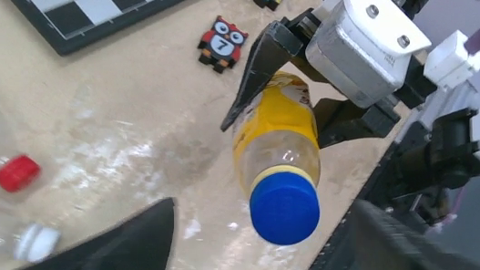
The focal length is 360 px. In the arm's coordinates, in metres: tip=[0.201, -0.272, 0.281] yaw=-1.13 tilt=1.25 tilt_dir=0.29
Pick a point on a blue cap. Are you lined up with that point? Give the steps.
Blue cap: pixel (285, 210)
Spot straight below the gripper: (258, 207)
Error right in the picture ≈ 0.011 m
Error up in the picture ≈ -0.001 m
Picture right, in the arm's axes = (cos(yaw), sin(yaw)) = (cos(-1.13), sin(-1.13)) = (0.427, -0.904)
Picture up, in the arm's axes = (-sin(yaw), cos(yaw)) = (0.904, 0.427)
Move = error right × picture right + error up × picture up = 0.011 × (0.427, -0.904) + (-0.001) × (0.904, 0.427) = (0.004, -0.010) m
Target = tip + move = (0.201, -0.272) + (0.004, -0.010) = (0.205, -0.282) m
Distance to move = √(0.004² + (-0.010)²) = 0.011 m
Lined up (within 0.02 m)? 0.011 < 0.02, so yes
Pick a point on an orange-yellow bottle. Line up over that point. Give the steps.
Orange-yellow bottle: pixel (277, 161)
Spot straight below the gripper: (258, 207)
Error right in the picture ≈ 0.013 m
Error up in the picture ≈ 0.025 m
Picture right, in the arm's axes = (cos(yaw), sin(yaw)) = (cos(-1.13), sin(-1.13)) = (0.427, -0.904)
Picture up, in the arm's axes = (-sin(yaw), cos(yaw)) = (0.904, 0.427)
Move = error right × picture right + error up × picture up = 0.013 × (0.427, -0.904) + 0.025 × (0.904, 0.427) = (0.028, -0.001) m
Target = tip + move = (0.201, -0.272) + (0.028, -0.001) = (0.229, -0.273) m
Distance to move = √(0.028² + (-0.001)²) = 0.028 m
Lined up already (within 0.02 m)? 0.028 ≥ 0.02, so no
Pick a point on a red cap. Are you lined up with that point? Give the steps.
Red cap: pixel (19, 171)
Spot straight below the gripper: (258, 207)
Error right in the picture ≈ -0.135 m
Error up in the picture ≈ 0.059 m
Picture right, in the arm's axes = (cos(yaw), sin(yaw)) = (cos(-1.13), sin(-1.13)) = (0.427, -0.904)
Picture up, in the arm's axes = (-sin(yaw), cos(yaw)) = (0.904, 0.427)
Move = error right × picture right + error up × picture up = -0.135 × (0.427, -0.904) + 0.059 × (0.904, 0.427) = (-0.004, 0.147) m
Target = tip + move = (0.201, -0.272) + (-0.004, 0.147) = (0.197, -0.125) m
Distance to move = √((-0.004)² + 0.147²) = 0.147 m
Lined up (within 0.02 m)? 0.147 ≥ 0.02, so no
